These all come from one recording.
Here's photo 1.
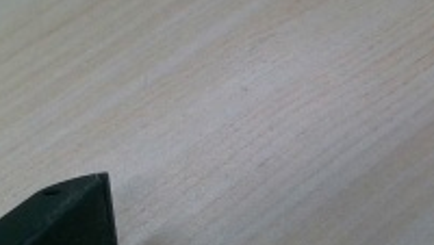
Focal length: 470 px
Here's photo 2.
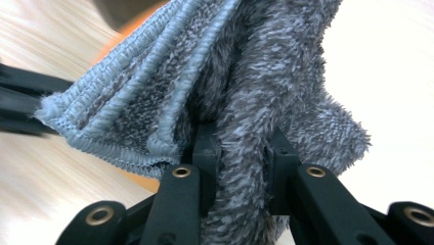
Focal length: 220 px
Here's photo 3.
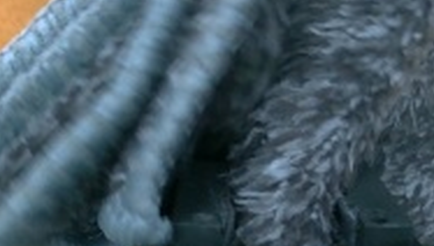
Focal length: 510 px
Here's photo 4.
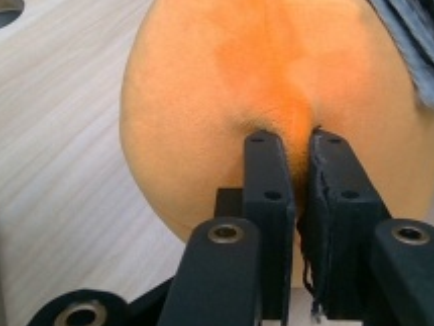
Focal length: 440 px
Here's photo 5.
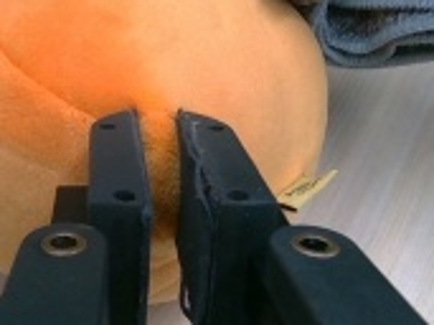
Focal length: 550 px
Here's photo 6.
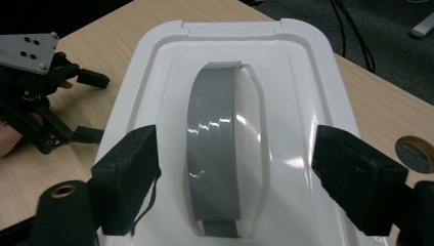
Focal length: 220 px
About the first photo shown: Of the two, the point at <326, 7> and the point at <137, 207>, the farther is the point at <326, 7>.
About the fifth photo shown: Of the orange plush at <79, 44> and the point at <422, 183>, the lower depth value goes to the orange plush at <79, 44>.
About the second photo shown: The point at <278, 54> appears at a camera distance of 8.3cm.
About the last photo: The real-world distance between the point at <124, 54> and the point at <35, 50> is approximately 16.9cm.
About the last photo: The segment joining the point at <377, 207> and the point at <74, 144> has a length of 33.8cm.
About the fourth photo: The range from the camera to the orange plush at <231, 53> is 12.6cm.
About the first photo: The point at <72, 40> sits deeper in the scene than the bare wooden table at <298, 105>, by 2.1cm.
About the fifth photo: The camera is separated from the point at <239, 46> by 12.9cm.
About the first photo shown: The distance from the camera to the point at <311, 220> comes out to 10.2cm.
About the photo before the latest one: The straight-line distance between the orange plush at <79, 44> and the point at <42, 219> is 3.6cm.
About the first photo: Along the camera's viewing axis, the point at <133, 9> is 14.2cm out.
